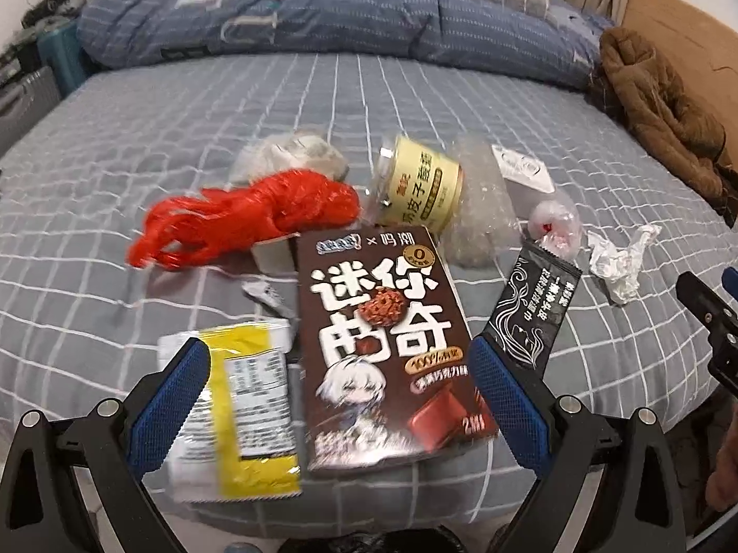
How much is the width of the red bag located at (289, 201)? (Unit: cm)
4.4 centimetres

